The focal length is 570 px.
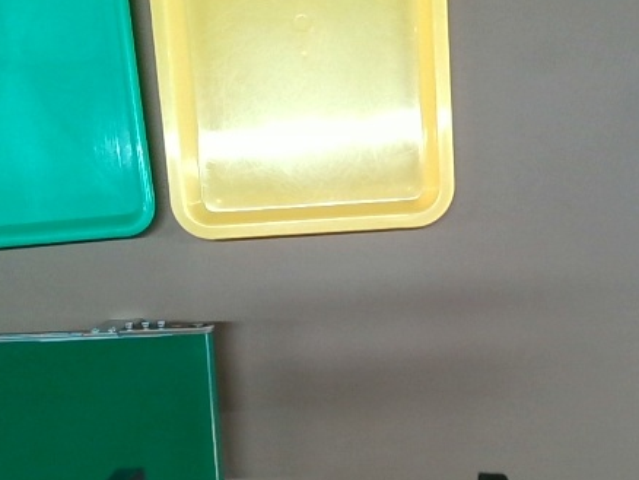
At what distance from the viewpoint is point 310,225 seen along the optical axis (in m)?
0.54

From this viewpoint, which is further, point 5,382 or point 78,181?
point 78,181

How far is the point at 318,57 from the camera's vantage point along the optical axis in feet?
1.80

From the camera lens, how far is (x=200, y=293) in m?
0.57

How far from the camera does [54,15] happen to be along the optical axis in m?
0.56

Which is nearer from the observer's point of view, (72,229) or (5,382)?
(5,382)

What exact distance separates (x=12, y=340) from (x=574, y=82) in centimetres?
57.0

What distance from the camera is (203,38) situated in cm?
55.2

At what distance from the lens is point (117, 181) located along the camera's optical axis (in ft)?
1.86

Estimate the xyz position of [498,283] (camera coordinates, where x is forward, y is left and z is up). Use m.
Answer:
(0.552, -0.178, -0.044)

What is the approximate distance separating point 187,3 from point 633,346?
1.808 ft

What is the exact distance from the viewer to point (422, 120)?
21.45 inches

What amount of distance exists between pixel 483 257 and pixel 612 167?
0.15 meters

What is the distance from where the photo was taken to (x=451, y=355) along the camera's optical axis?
1.832 ft

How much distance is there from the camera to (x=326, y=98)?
21.66 inches

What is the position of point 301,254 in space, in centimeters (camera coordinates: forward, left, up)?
(56.0, 1.7, -1.5)

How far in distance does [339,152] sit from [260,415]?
10.87 inches

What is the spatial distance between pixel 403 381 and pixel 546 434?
6.31 inches

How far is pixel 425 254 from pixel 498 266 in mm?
74

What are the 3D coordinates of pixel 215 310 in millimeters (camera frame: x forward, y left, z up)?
(569, 104, -71)

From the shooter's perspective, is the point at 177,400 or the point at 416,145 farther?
the point at 416,145
